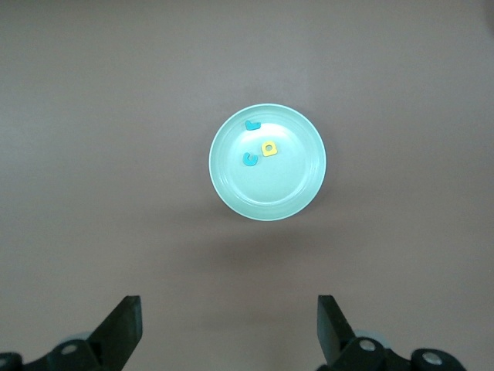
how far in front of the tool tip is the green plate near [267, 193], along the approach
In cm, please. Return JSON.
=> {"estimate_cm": 37.3}
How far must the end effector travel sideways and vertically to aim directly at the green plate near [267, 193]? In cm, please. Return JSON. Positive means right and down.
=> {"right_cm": 4.2, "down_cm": -2.1}
